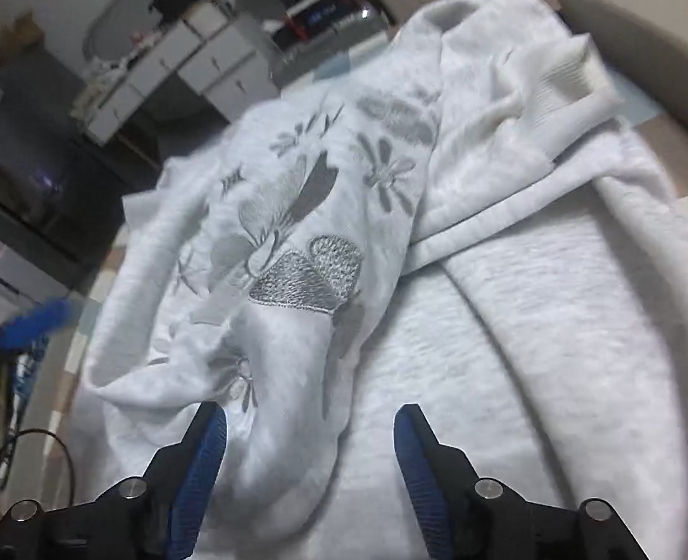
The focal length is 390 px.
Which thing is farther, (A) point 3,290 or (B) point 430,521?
(A) point 3,290

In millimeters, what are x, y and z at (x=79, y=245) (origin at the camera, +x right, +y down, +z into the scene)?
(-1741, -261, 2157)

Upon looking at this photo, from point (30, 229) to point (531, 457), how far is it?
9.717 ft

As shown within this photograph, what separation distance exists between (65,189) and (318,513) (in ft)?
7.700

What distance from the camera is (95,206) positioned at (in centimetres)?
190.9

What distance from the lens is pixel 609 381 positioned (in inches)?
5.43

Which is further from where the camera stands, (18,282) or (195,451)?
(18,282)

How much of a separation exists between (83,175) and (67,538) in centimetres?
224.9

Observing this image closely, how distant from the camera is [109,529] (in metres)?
0.053

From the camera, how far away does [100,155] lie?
168.0cm

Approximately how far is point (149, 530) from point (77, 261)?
287.6cm

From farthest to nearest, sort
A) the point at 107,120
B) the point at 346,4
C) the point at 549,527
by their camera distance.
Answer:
the point at 107,120, the point at 346,4, the point at 549,527

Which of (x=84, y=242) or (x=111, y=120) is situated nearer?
(x=111, y=120)

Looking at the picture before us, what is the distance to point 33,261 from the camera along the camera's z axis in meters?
2.270

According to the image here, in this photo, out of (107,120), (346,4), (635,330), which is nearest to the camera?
(635,330)

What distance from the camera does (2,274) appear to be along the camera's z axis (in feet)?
7.369

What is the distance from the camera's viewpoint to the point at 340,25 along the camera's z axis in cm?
109.8

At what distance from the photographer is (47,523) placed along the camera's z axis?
53 millimetres

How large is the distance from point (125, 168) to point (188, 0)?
3.186 ft

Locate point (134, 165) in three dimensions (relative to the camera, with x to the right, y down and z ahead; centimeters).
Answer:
(-112.0, -64.5, 184.3)

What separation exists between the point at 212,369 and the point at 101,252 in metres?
2.544

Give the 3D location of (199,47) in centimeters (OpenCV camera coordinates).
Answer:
(-56.2, -96.6, 131.6)

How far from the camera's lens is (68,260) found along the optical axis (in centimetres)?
227.5
